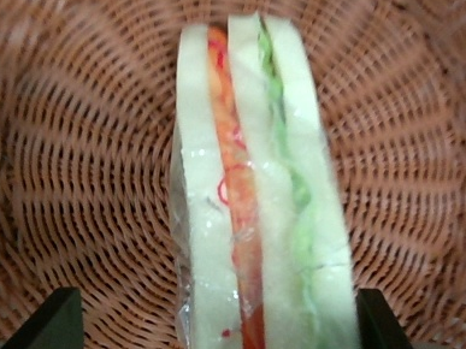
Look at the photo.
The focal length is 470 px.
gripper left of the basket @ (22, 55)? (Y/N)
N
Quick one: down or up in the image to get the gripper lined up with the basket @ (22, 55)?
up
